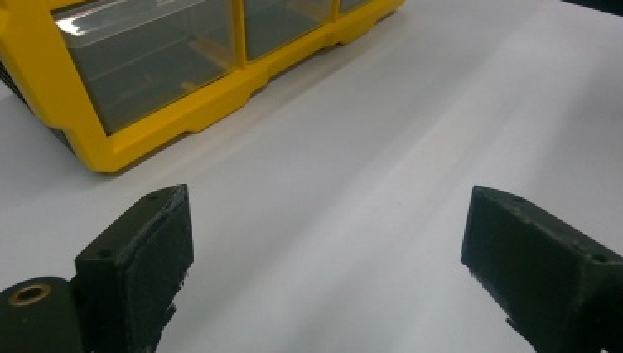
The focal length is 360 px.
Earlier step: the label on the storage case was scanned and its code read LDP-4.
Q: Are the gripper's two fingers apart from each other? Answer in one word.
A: Yes
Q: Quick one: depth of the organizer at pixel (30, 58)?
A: 159 mm
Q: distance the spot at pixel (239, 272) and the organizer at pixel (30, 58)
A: 146 mm
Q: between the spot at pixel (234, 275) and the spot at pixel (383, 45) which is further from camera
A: The spot at pixel (383, 45)
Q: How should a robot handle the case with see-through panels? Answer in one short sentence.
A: Hold it by its sturdy frame and avoid pressing on the clear panels.
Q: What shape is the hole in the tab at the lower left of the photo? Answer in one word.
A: Round
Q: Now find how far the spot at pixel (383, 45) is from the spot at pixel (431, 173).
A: 178 mm
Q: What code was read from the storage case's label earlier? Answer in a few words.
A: The code was LDP-4.
